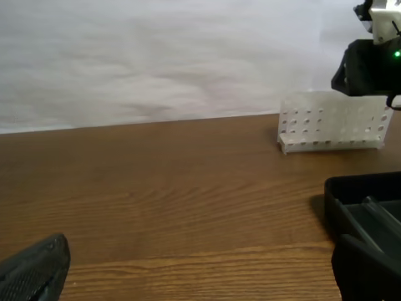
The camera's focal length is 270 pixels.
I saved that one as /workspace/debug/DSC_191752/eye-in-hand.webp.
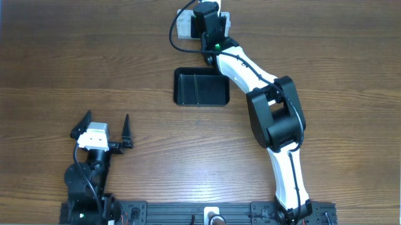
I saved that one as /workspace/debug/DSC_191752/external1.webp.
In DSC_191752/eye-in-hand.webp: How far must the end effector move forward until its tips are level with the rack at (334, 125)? 14.3 in
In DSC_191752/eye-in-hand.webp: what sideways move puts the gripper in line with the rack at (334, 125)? Right: 8.6 in
